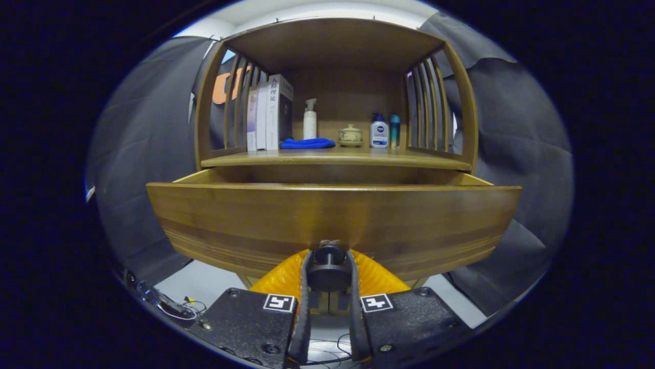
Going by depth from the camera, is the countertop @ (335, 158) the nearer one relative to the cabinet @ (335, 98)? Yes.
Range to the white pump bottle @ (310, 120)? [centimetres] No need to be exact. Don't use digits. Fifty centimetres.
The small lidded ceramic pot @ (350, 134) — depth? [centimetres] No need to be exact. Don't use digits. Forty-eight centimetres.
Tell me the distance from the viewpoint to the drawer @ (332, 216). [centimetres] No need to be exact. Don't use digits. Thirteen centimetres.
